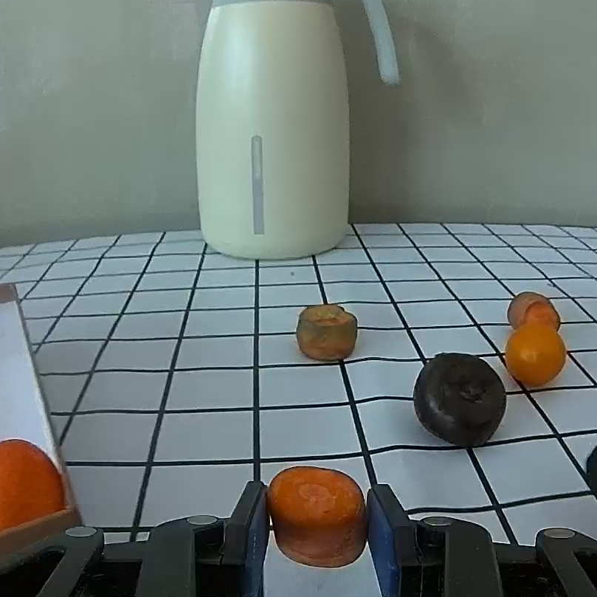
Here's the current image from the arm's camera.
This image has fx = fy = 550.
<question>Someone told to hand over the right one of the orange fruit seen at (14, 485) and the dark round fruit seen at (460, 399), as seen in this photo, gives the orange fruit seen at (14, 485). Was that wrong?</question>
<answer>yes</answer>
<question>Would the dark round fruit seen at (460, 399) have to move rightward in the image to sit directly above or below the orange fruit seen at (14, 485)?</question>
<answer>no</answer>
